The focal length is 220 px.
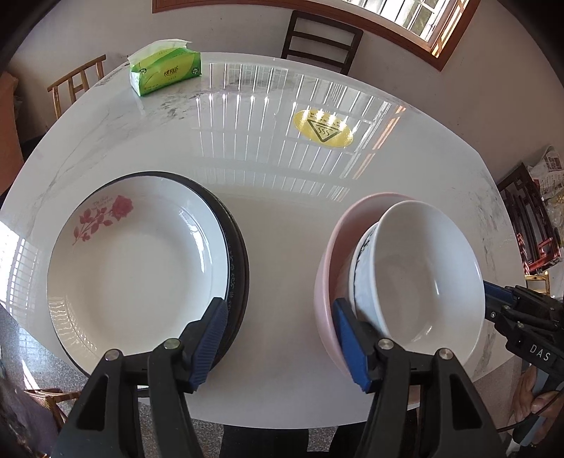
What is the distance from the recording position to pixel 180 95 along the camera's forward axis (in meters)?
0.28

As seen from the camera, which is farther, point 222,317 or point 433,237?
point 433,237

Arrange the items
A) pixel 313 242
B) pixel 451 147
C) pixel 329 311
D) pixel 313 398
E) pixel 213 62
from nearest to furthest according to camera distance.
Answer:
pixel 329 311 → pixel 313 398 → pixel 313 242 → pixel 213 62 → pixel 451 147

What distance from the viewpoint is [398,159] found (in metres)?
0.30

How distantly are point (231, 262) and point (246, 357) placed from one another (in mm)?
78

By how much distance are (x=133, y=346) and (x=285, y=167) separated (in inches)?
9.40

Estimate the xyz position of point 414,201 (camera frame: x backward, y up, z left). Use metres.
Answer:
(-0.123, 0.028, -0.091)

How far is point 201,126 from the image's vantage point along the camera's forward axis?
0.25 meters

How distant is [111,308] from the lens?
14.0 cm

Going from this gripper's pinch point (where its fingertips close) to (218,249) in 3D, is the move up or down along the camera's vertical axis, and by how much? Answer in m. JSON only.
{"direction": "up", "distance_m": 0.030}

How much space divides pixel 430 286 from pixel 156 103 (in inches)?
17.45

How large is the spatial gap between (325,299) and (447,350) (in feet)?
0.21

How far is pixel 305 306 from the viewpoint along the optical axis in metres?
0.18

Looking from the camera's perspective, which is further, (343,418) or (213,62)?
(213,62)

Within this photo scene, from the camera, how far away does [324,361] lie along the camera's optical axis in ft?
0.53

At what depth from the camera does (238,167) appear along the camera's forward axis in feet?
0.75

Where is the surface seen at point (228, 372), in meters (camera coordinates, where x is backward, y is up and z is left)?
(-0.146, -0.102, 0.039)

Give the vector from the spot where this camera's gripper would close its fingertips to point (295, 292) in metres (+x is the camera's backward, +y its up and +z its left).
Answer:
(-0.054, -0.008, -0.015)

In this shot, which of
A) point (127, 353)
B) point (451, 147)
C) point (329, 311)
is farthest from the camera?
point (451, 147)

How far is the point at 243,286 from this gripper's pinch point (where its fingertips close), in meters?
0.03

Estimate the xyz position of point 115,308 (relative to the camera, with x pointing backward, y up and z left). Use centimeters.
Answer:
(-14.1, -5.6, 14.0)

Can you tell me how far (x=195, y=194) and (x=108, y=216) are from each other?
3.71 inches

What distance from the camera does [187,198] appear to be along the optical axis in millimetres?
161

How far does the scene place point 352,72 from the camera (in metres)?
0.80

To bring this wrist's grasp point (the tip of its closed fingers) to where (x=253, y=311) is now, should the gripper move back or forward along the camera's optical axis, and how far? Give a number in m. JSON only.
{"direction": "forward", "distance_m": 0.040}

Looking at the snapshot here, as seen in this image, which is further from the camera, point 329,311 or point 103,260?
point 103,260
